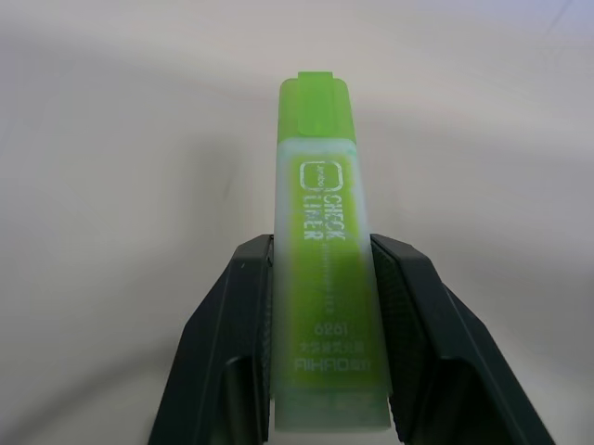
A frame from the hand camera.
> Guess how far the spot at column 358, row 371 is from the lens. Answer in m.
Somewhere near 0.071 m.
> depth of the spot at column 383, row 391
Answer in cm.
I'd say 7.0 cm.
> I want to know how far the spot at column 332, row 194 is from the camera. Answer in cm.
That's 9.5 cm.
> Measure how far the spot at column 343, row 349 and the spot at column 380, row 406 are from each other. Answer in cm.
approx 1.3 cm
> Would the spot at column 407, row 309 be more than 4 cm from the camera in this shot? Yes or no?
yes
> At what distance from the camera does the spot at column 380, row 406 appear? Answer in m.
0.070 m from the camera.
